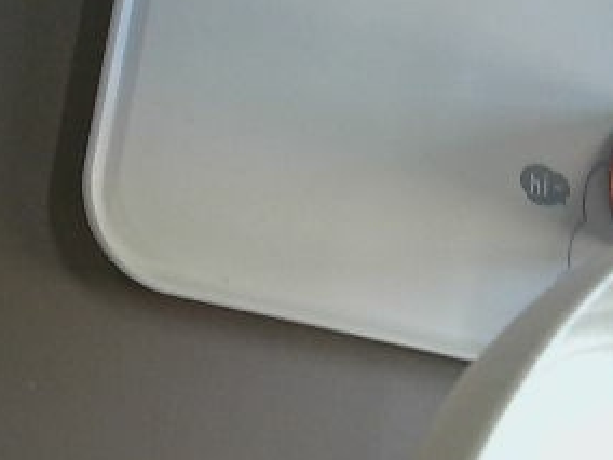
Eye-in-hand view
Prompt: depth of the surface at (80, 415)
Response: 0.323 meters

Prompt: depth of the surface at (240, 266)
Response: 0.356 meters

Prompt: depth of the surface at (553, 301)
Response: 0.175 meters

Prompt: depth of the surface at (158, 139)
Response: 0.342 meters

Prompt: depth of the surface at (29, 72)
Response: 0.323 meters

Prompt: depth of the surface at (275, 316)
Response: 0.357 meters

